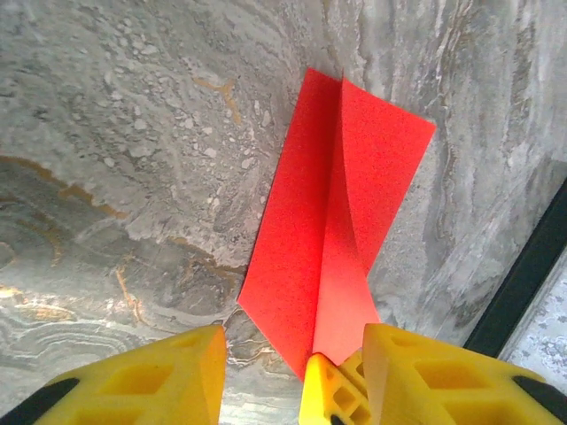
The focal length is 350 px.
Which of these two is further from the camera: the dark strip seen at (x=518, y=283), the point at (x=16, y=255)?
the dark strip seen at (x=518, y=283)

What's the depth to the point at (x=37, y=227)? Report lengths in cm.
9.1 cm

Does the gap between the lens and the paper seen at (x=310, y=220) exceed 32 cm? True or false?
false

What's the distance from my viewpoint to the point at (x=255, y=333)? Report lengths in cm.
17.2 cm

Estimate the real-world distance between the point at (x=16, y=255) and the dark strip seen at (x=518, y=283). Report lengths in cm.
59.2 cm

